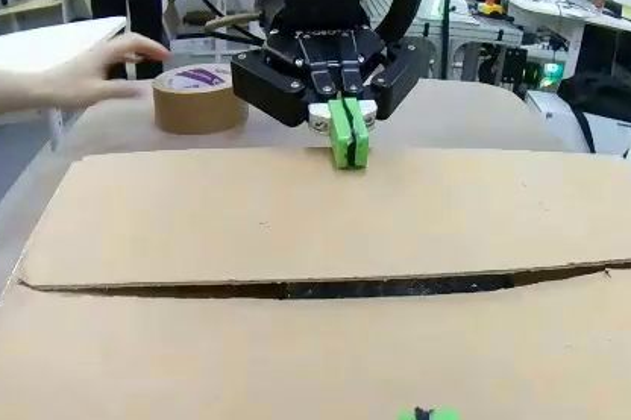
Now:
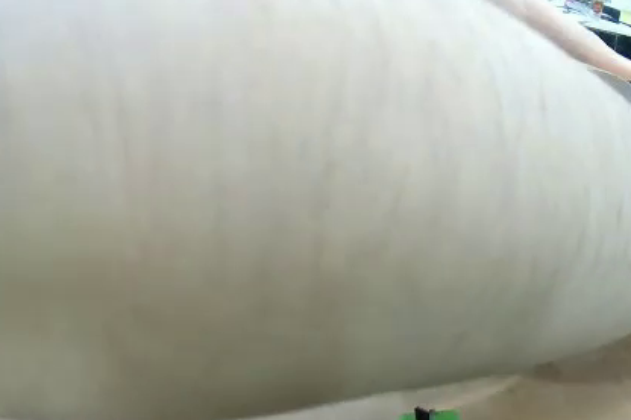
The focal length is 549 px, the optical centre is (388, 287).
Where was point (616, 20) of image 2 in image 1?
[618, 15]
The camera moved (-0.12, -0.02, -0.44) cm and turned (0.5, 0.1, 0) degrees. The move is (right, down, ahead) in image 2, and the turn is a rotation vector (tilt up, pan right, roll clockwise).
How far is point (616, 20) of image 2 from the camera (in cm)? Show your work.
In image 1: (618, 15)
Lens distortion: too large to triangulate
Depth by eye ≈ 190.5 cm
